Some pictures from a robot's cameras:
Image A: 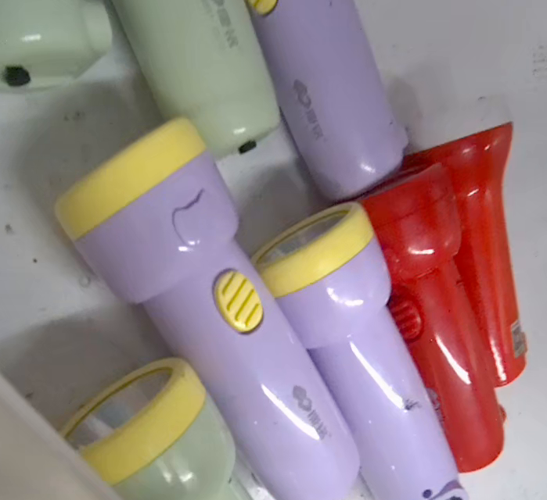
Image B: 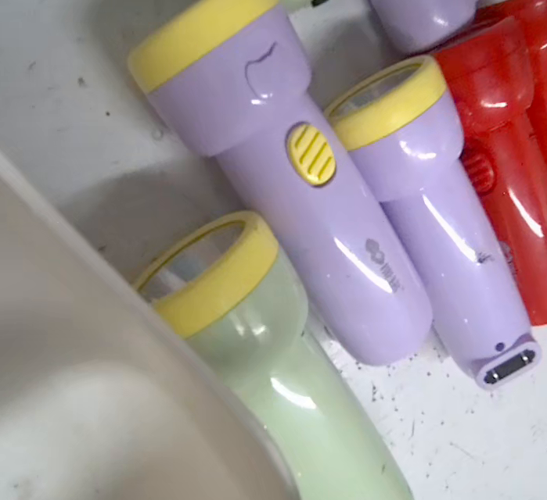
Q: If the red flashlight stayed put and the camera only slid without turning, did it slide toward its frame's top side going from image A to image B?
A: No.
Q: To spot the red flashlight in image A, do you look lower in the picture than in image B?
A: Yes.
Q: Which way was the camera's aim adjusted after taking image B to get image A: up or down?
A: Up.
